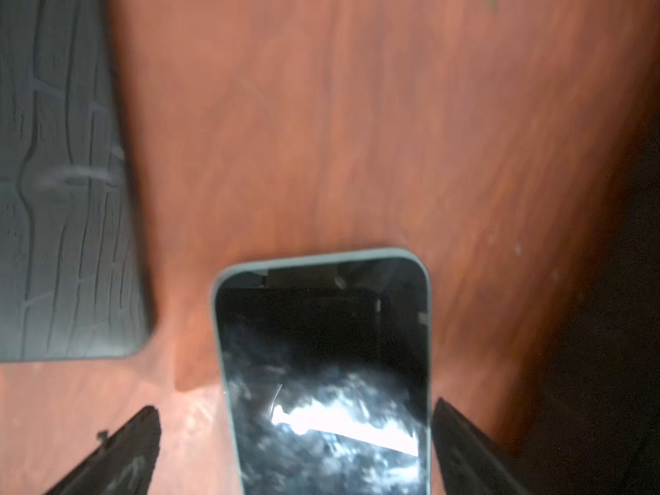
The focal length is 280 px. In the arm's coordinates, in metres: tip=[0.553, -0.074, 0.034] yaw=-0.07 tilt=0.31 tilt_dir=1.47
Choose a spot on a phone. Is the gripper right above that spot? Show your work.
Phone: pixel (321, 325)
Going straight down, the gripper lands at: (298, 396)
Error right in the image: about 0.009 m
Error up in the image: about 0.027 m
Image right, in the arm's axes = (cos(yaw), sin(yaw)) = (cos(-0.07), sin(-0.07)) = (0.998, -0.070)
Image up, in the arm's axes = (-sin(yaw), cos(yaw)) = (0.070, 0.998)
Move = error right * image right + error up * image up = 0.009 * (0.998, -0.070) + 0.027 * (0.070, 0.998) = (0.011, 0.026) m
Goal = tip + move = (0.553, -0.074) + (0.011, 0.026) = (0.564, -0.048) m
Distance to move = sqrt(0.011^2 + 0.026^2) = 0.028 m
Lined up (within 0.02 m)? 0.028 >= 0.02, so no
